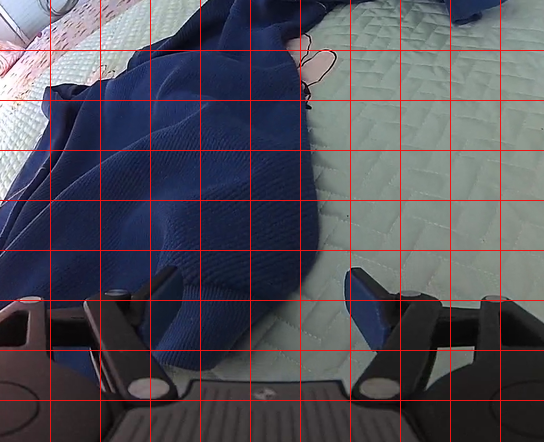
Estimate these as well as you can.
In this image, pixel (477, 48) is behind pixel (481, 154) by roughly 4 centimeters.
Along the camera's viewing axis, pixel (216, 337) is 17 centimeters out.
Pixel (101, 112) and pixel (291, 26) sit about 22 centimeters from each other.
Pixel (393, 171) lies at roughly 20 centimeters from the camera.
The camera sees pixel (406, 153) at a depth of 20 centimeters.
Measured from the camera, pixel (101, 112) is 39 centimeters away.
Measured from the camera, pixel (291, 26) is 32 centimeters away.
